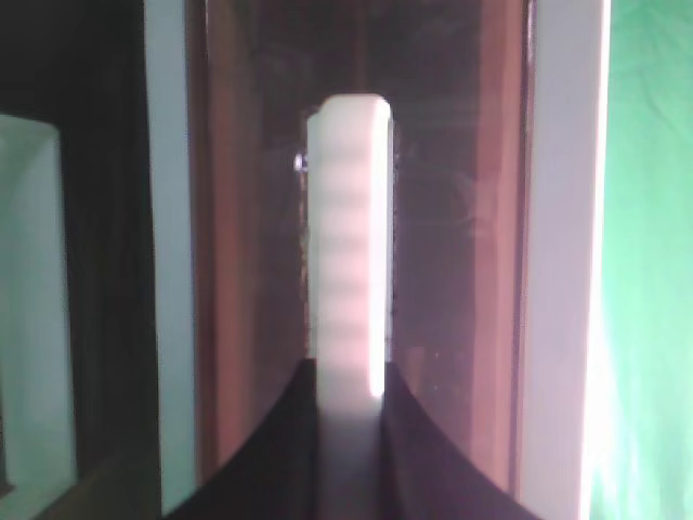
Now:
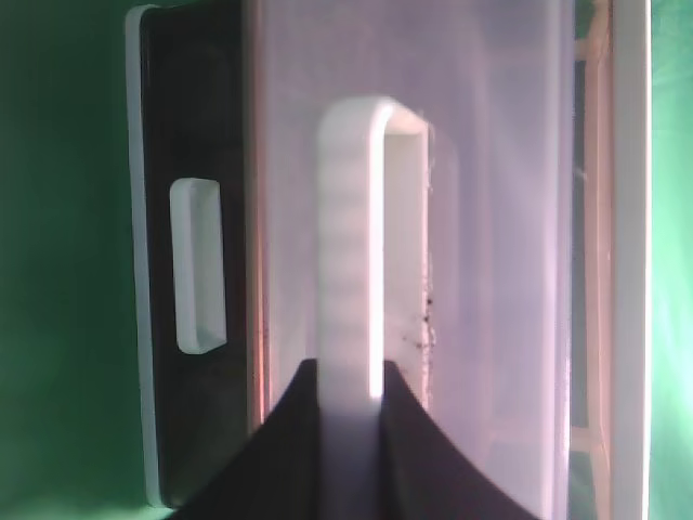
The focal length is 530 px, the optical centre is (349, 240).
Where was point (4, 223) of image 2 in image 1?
out of view
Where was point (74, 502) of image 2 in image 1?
out of view
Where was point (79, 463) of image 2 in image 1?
out of view
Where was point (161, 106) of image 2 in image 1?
out of view
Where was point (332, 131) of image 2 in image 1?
moved
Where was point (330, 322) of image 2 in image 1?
moved
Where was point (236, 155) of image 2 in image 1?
out of view
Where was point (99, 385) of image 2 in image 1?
out of view
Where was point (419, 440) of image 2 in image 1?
on the gripper
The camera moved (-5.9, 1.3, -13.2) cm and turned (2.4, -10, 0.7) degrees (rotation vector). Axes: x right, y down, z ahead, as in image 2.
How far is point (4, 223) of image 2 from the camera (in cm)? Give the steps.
In image 1: out of view, so can't triangulate
Depth: about 25.9 cm
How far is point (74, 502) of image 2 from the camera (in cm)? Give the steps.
In image 1: out of view, so can't triangulate
Depth: about 29.0 cm
